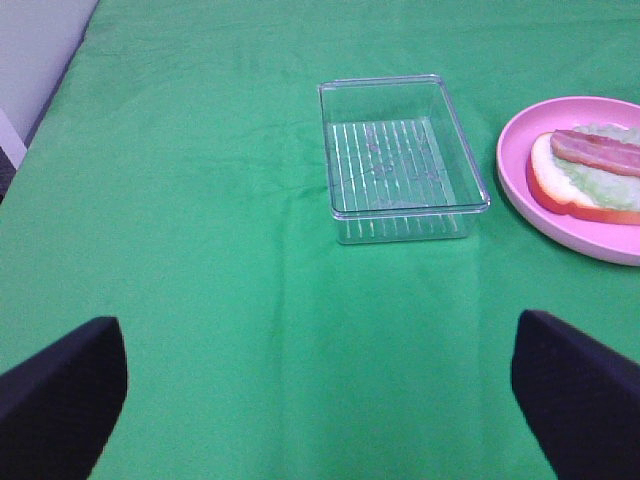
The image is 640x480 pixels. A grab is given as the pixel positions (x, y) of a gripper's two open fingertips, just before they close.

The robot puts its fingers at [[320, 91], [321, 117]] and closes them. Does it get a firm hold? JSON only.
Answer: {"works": false, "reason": "finger_hits_object"}

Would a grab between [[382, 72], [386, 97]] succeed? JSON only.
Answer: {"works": false, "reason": "finger_hits_object"}

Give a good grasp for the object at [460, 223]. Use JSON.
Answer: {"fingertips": [[304, 183], [352, 183]]}

